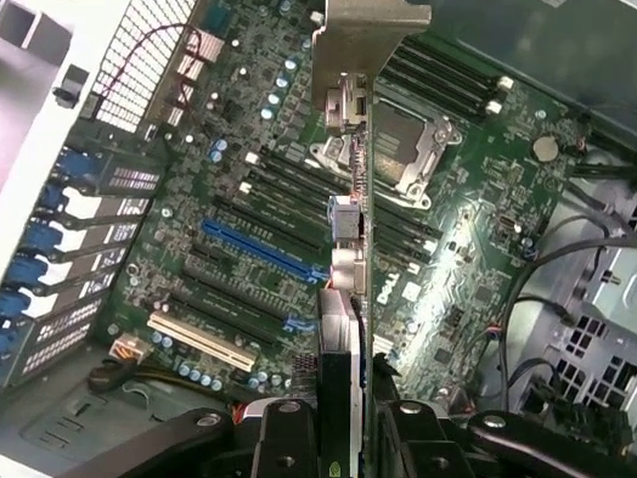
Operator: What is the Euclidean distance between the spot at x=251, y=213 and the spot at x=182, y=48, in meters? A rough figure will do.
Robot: approx. 0.13 metres
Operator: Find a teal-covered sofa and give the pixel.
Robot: I can't find the teal-covered sofa in this picture.
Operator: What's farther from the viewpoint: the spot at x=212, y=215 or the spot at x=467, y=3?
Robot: the spot at x=212, y=215
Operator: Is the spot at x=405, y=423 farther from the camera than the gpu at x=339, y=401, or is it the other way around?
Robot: the gpu at x=339, y=401
